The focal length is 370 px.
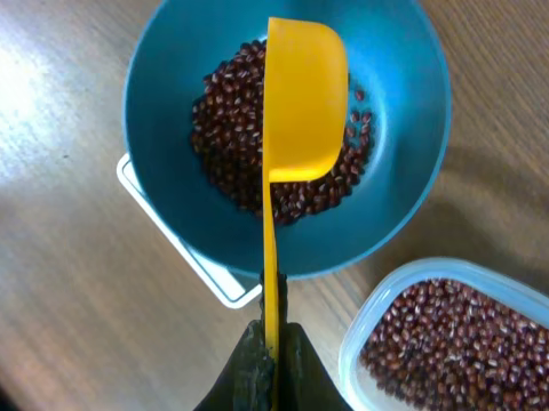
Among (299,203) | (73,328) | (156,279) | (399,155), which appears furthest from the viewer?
(73,328)

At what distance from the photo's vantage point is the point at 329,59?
12.7 cm

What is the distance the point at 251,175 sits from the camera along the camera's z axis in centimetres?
25.0

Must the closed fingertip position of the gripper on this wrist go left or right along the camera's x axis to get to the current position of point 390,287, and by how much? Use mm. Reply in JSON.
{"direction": "right", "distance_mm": 66}

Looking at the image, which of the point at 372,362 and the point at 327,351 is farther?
the point at 327,351

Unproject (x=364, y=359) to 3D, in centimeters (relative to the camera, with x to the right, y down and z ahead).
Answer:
(6.1, 10.5, 25.1)

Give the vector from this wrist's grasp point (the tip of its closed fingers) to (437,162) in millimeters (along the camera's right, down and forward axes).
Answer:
(75, -55, 78)

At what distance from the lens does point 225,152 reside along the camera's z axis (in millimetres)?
251

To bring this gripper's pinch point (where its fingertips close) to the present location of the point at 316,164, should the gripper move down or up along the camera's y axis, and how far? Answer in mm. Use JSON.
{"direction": "up", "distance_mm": 49}

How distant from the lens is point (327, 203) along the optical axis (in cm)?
24.5

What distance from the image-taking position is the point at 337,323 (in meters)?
0.297

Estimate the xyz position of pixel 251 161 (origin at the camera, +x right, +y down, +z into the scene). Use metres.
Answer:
(-0.015, -0.029, 0.249)

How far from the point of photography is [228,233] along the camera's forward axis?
0.230 m

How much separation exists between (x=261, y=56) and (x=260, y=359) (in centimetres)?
21.1

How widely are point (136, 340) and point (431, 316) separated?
0.818ft

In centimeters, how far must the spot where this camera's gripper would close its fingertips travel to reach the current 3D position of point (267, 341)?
1.6

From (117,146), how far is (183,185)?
0.379 ft

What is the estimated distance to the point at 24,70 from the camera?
12.75 inches

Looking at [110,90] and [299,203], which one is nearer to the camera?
[299,203]

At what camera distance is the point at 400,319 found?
242 mm

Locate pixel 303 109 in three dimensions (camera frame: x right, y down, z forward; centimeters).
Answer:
(1.0, -3.2, 12.5)

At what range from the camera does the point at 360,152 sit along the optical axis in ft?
0.779

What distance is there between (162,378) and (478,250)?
0.937 feet

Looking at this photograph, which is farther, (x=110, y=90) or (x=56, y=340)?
(x=56, y=340)

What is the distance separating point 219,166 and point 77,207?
15.9cm

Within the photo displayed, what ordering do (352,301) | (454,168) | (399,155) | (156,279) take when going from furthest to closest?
1. (156,279)
2. (352,301)
3. (454,168)
4. (399,155)

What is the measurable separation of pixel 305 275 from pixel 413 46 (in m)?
0.129
